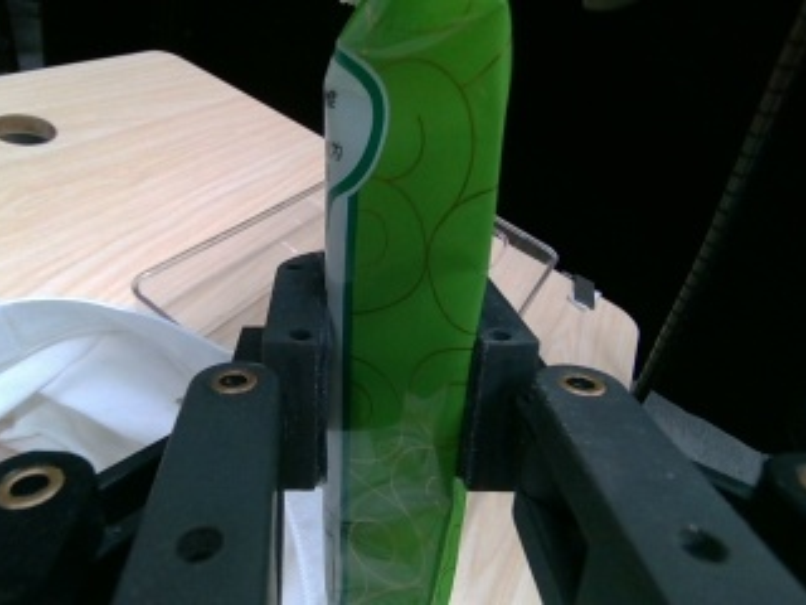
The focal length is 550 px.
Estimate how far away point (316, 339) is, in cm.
8.3
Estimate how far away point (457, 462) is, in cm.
8.8
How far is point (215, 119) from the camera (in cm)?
54.6
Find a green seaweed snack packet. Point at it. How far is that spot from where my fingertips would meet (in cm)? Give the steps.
Where the fingertips would meet: pixel (388, 312), depth ≈ 11.2 cm
Green seaweed snack packet: pixel (419, 69), depth ≈ 6.7 cm
Ahead = object depth − fingertip depth = 6.7 − 11.2 = -4.5 cm
Right of the fingertips ≈ 0.0 cm
Down from the fingertips ≈ -3.1 cm
Total distance = √(ahead² + right² + down²) = √((-4.5)² + 0.0² + (-3.1)²) = 5.5 cm
